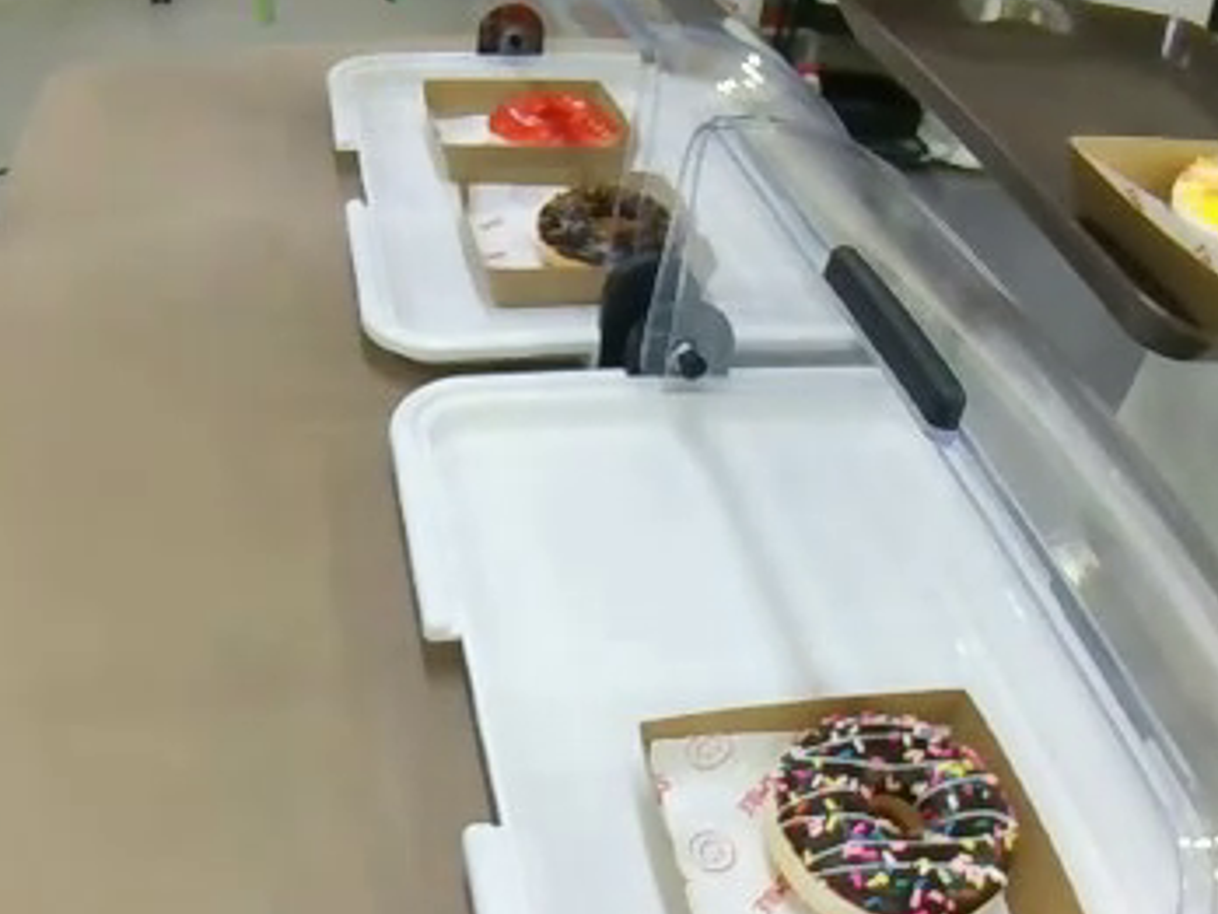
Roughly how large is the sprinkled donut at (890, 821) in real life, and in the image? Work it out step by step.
Physical span ≈ 9.2 cm
Opposite edges: (802, 738), (978, 913)
Span in the image = √((978 − 802)² + (913 − 738)²) = 248 px
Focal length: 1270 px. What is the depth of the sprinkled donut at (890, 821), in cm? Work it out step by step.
Distance from the camera = focal length × physical span / span in the image = 1270 × 9.2 / 248 = 47.1 cm
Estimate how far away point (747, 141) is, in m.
0.51
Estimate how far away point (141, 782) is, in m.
0.48
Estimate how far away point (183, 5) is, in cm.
369.9
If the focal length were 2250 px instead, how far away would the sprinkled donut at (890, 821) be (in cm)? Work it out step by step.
Distance from the camera = focal length × physical span / span in the image = 2250 × 9.2 / 248 = 83.5 cm
